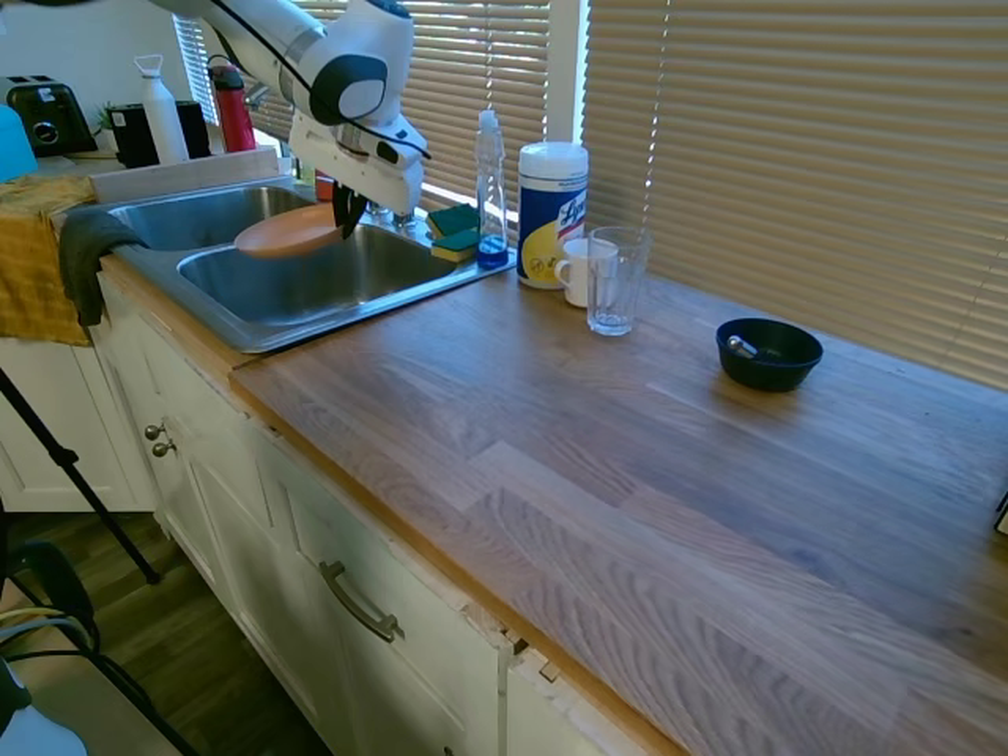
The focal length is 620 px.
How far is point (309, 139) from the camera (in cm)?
85.6
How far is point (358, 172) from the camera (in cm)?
85.6
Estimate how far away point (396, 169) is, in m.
0.818
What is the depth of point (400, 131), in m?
0.815
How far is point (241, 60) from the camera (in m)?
0.700
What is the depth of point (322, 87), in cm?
66.4
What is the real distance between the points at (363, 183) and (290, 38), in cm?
22.3
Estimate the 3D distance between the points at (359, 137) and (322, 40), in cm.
14.2
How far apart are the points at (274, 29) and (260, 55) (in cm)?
3.2
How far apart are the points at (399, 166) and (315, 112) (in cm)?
14.1
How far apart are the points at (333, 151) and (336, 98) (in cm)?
18.5
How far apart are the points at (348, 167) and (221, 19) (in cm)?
24.3
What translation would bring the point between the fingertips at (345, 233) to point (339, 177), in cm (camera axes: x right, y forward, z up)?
1.3, -8.6, 6.0
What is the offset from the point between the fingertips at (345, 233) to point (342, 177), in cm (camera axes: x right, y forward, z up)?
1.8, -8.8, 5.9
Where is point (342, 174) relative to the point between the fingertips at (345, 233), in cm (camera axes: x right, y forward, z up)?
1.9, -9.2, 6.3
